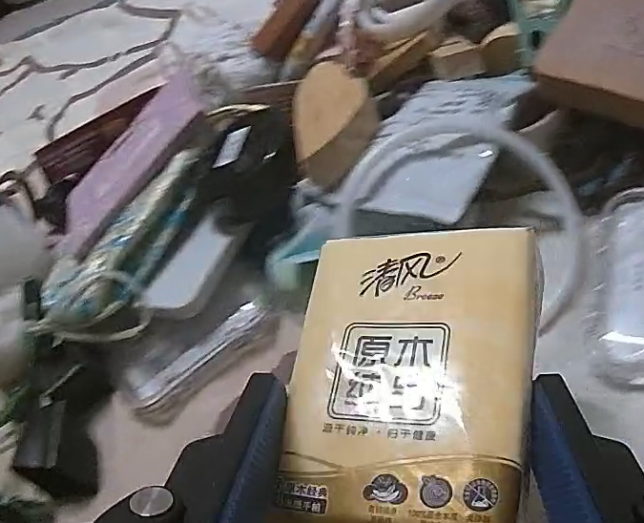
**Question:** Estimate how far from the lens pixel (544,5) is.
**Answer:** 221 millimetres

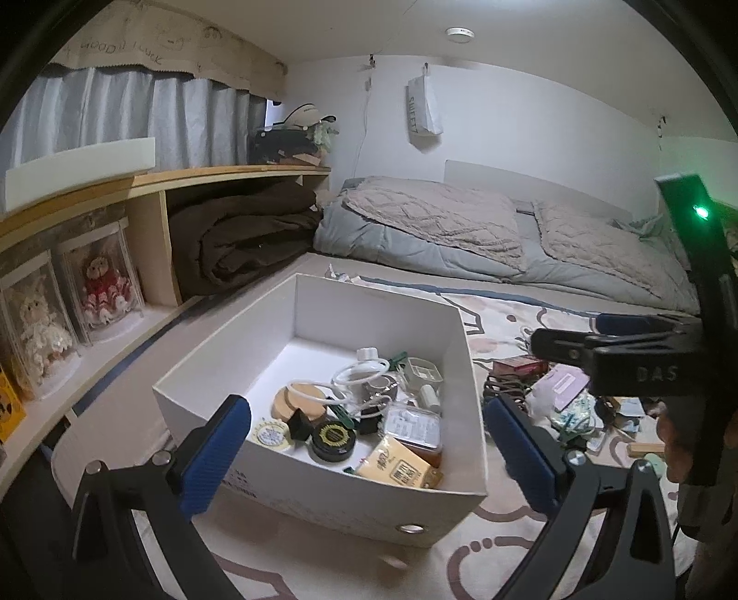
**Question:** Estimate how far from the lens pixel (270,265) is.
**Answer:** 736 millimetres

